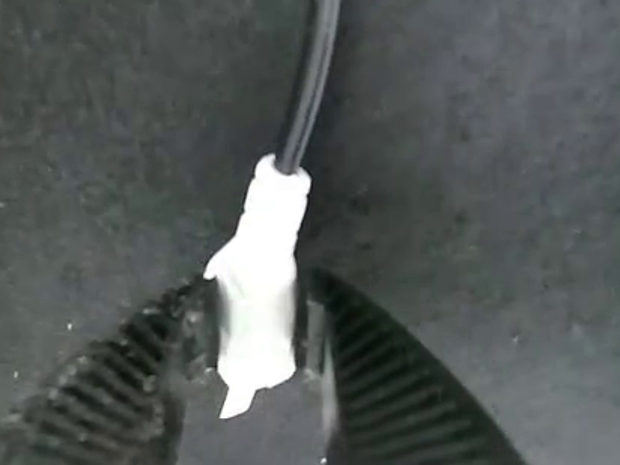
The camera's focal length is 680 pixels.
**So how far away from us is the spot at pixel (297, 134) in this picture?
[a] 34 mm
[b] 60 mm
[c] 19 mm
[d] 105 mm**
d

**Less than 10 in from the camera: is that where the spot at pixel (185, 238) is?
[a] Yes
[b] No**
a

